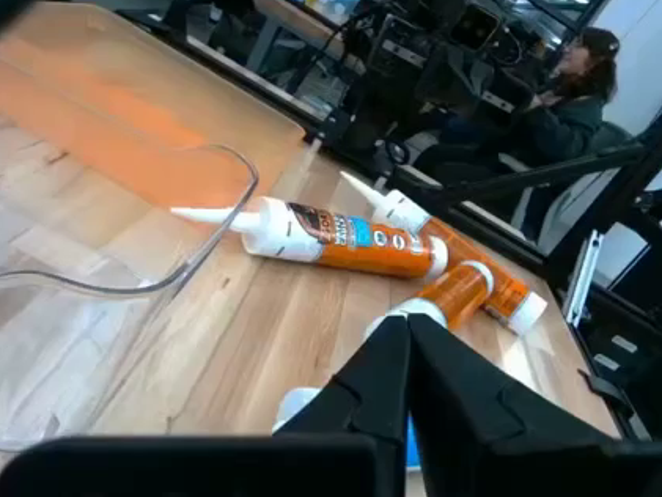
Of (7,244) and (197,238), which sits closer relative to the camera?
(7,244)

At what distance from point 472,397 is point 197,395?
0.842 feet

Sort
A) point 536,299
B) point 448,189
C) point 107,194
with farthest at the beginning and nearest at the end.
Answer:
point 448,189 > point 536,299 > point 107,194

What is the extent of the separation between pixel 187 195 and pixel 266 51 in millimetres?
2227

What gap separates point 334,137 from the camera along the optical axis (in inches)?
29.96

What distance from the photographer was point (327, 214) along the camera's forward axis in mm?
473

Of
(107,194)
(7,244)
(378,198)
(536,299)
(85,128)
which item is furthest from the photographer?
(378,198)

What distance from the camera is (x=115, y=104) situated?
1.473 feet

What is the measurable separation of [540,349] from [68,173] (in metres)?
0.52

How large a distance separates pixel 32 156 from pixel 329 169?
0.39 m

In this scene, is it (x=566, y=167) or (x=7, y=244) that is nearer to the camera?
(x=7, y=244)

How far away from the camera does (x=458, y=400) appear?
0.07m

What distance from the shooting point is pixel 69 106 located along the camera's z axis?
1.487ft

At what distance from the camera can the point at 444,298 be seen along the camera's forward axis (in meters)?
0.47

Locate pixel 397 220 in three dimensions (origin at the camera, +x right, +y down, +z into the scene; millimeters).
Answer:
(80, -33, 608)

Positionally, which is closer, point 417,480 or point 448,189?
point 417,480

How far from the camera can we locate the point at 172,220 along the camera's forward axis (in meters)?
0.42

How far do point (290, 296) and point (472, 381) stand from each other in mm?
354

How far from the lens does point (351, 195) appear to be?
67.6 centimetres

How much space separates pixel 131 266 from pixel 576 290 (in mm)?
650

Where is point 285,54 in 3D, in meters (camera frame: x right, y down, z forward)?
(-0.238, -1.028, 2.717)

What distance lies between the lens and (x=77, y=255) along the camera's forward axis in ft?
1.11

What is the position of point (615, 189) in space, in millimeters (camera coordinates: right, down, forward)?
(439, -91, 755)
